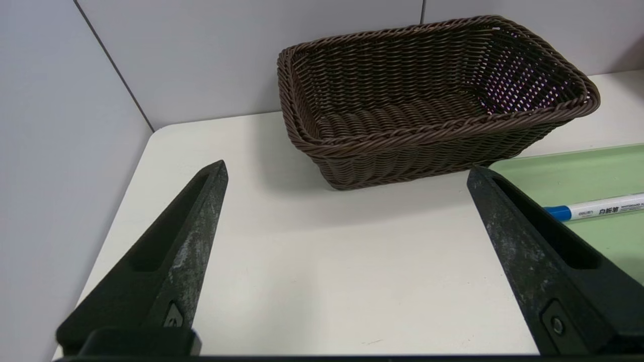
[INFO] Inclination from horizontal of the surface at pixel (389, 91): 80 deg
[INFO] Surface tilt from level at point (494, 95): 71 deg
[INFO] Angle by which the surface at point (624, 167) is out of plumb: 89 deg
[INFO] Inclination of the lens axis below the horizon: 47 deg
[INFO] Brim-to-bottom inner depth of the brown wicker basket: 9 centimeters
